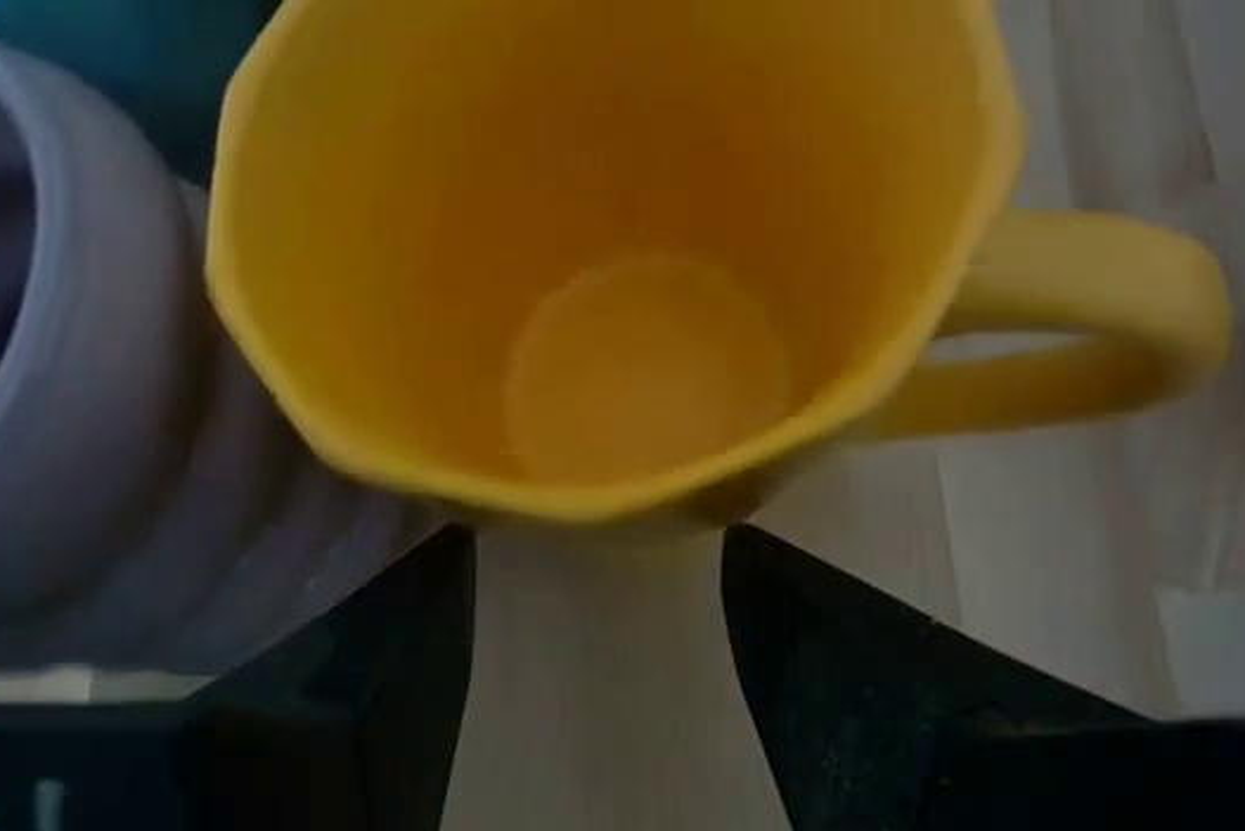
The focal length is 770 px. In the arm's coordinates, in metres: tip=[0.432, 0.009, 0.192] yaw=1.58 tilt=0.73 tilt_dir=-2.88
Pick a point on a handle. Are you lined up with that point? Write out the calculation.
Handle: at (1101, 275)
Going straight down, the gripper lands at: (643, 606)
Error right in the picture ≈ 0.055 m
Error up in the picture ≈ 0.021 m
Picture right, in the arm's axes = (cos(yaw), sin(yaw)) = (cos(1.58), sin(1.58)) = (-0.009, 1.000)
Picture up, in the arm's axes = (-sin(yaw), cos(yaw)) = (-1.000, -0.009)
Move = error right × picture right + error up × picture up = 0.055 × (-0.009, 1.000) + 0.021 × (-1.000, -0.009) = (-0.021, 0.055) m
Goal = tip + move = (0.432, 0.009) + (-0.021, 0.055) = (0.411, 0.064) m
Distance to move = √((-0.021)² + 0.055²) = 0.059 m
Lined up (within 0.02 m)? 0.059 ≥ 0.02, so no
